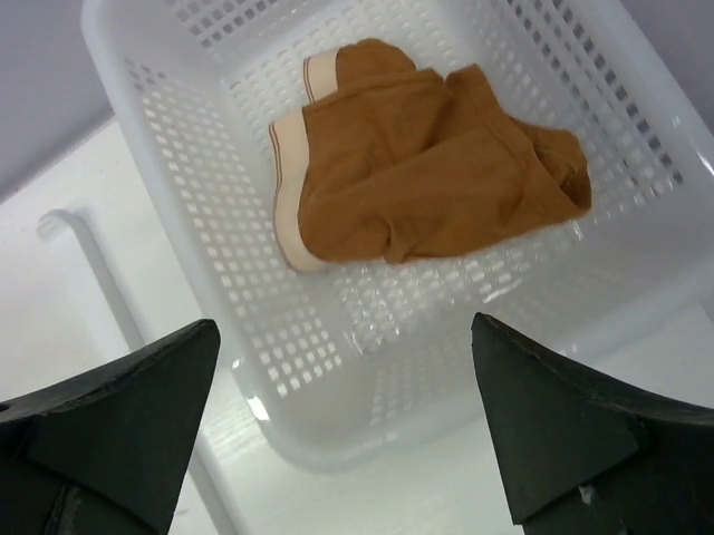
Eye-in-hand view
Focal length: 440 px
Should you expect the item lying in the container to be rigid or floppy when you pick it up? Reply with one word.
Floppy
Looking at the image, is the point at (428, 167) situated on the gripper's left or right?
right
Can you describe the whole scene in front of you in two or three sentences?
I'm looking down into a white plastic basket full of small holes, sitting on a white surface. A brown cloth item with a cream-coloured edge is bunched up inside it. My dark gripper fingers reach in from the lower corners, and a long white strip-like object lies to the left of the basket.
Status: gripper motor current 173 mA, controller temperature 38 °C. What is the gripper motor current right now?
It's 173 mA.
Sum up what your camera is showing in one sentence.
A crumpled brown piece of fabric with a cream band lies in a white perforated plastic basket, with my two dark gripper fingers in the foreground.
